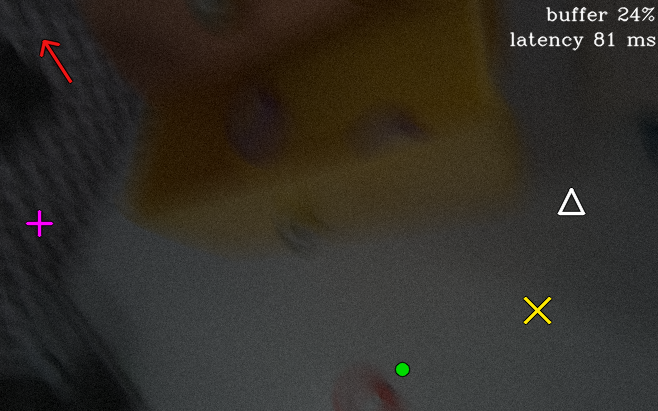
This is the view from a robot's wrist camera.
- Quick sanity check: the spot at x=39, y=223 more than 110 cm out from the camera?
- No
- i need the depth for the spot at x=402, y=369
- 27.1 cm
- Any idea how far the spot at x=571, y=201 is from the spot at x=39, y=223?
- 74.3 cm
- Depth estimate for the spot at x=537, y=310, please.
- 24.1 cm
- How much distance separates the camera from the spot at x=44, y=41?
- 53.6 cm
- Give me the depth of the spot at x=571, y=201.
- 25.3 cm
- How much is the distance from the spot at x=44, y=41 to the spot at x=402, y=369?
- 64.2 cm
